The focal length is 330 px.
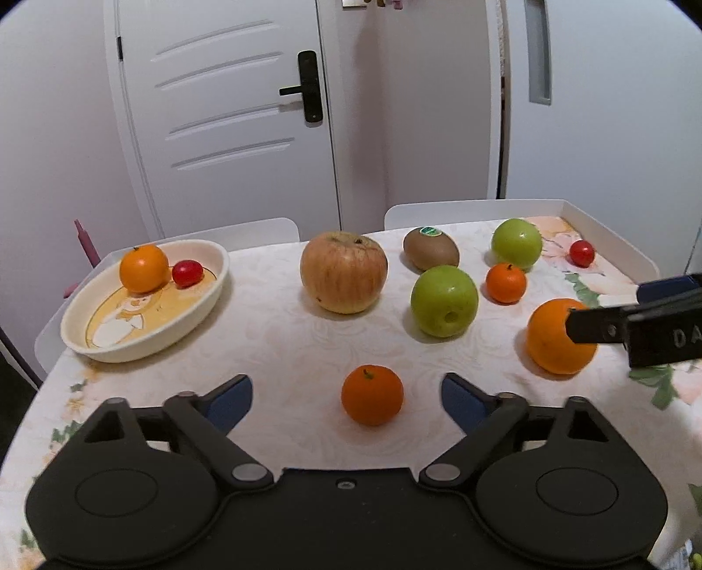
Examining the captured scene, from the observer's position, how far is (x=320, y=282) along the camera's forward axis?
252 mm

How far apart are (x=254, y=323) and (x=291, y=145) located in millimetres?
1019

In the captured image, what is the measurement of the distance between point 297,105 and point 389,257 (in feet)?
3.14

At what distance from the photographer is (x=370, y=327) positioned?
0.864 feet

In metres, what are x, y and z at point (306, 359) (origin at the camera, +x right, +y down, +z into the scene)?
(-0.031, 0.040, 0.241)

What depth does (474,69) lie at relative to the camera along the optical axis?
0.38 m

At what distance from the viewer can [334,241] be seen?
0.843 ft

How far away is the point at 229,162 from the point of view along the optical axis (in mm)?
1102

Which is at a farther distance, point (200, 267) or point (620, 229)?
point (620, 229)

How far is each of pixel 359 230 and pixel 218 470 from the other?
131.6 centimetres

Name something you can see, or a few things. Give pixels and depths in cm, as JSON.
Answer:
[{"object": "small mandarin", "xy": [372, 396], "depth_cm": 17.9}, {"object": "white door", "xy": [228, 119], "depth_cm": 100.1}, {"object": "cream bowl", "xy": [193, 320], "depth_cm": 25.6}, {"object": "big reddish apple", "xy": [343, 272], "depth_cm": 24.3}, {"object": "cherry tomato", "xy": [582, 253], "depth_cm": 30.6}, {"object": "kiwi", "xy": [431, 249], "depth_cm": 30.5}]

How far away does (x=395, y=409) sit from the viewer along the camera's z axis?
18.3cm

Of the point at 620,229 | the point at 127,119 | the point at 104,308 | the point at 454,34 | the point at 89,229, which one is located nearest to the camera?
the point at 104,308

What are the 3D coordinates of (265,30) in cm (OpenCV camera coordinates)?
(-28.6, -95.9, 81.8)

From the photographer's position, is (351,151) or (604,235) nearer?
(604,235)

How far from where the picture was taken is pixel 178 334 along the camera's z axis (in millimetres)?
248

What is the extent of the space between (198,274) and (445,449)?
11.50 inches

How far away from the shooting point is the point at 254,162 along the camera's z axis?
1.11m
